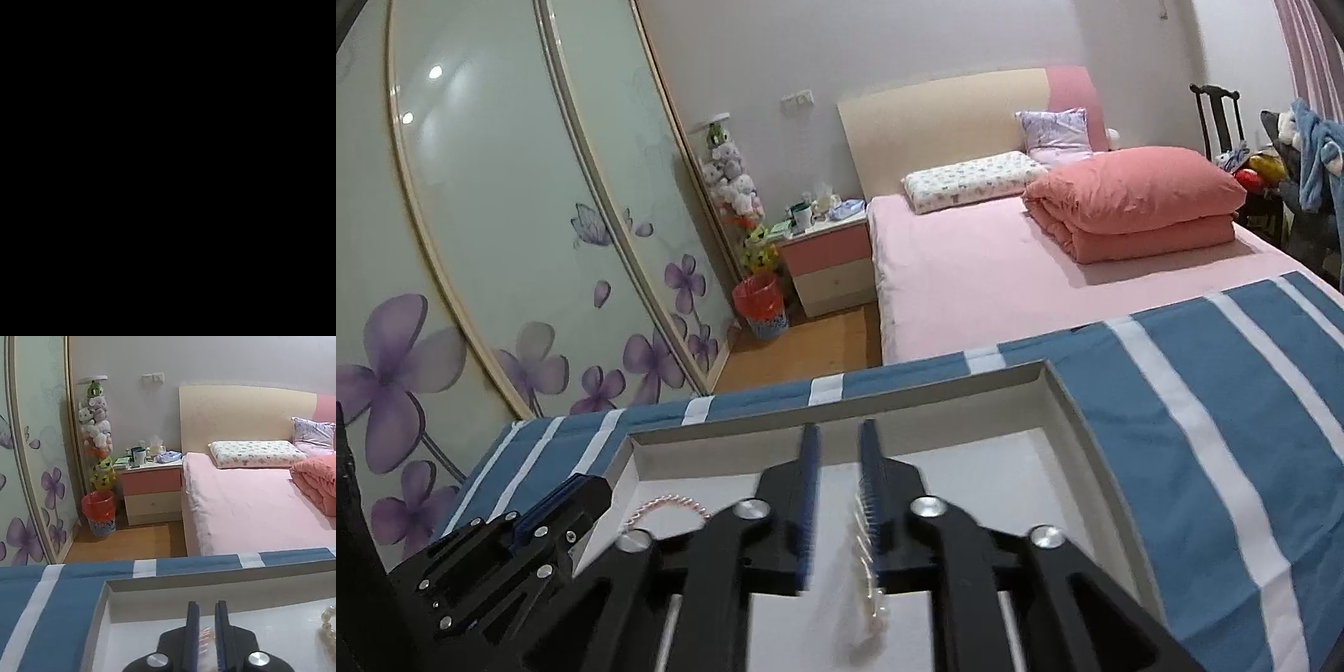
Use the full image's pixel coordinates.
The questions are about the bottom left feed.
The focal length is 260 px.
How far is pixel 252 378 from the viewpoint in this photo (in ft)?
6.347

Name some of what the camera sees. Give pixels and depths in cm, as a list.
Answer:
- pink bed (271, 507): 115.5 cm
- nightstand (149, 490): 192.9 cm

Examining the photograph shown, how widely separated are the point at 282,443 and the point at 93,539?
5.440 ft

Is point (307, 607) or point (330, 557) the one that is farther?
point (330, 557)

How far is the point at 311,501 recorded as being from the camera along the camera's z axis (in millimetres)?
1191

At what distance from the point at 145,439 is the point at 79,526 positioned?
2.952 feet

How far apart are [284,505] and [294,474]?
1.241ft

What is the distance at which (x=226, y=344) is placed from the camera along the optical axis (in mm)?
1835

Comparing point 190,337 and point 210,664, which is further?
point 190,337

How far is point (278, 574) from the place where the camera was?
237 mm

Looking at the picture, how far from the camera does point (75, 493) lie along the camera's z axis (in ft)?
6.838

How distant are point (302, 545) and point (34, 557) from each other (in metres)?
1.389

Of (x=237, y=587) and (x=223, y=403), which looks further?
(x=223, y=403)

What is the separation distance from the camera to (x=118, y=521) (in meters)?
2.118

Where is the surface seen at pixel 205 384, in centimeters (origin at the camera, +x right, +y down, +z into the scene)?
(27.3, -98.8, 197.2)

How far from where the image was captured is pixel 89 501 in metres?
1.966

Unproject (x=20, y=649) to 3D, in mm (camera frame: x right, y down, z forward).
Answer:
(-156, 135, 201)

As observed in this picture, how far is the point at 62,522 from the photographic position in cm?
177.8
